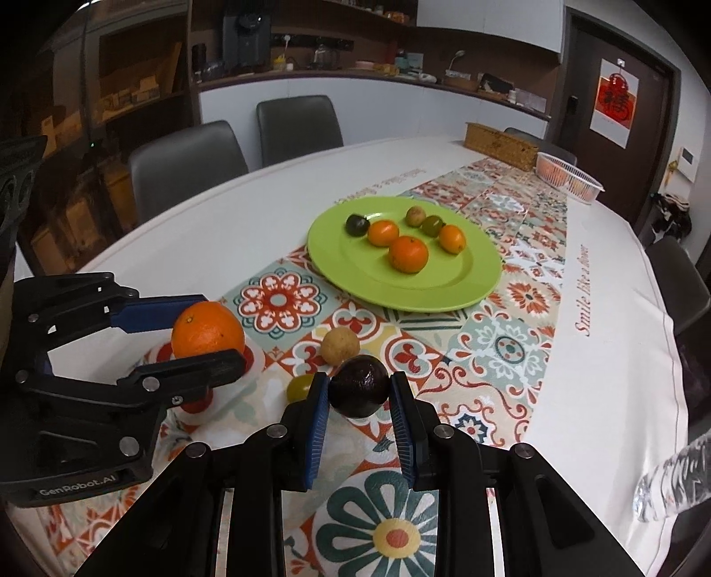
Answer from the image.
(1) Depth-wise, the yellow-green fruit at pixel x=298, y=388 or the point at x=193, y=256: which comes first?
Solution: the yellow-green fruit at pixel x=298, y=388
(2) please estimate depth for the point at x=553, y=146
Solution: 81.9 centimetres
(3) Is the point at x=191, y=135 farther from the camera than the point at x=281, y=240? (yes/no)
Solution: yes
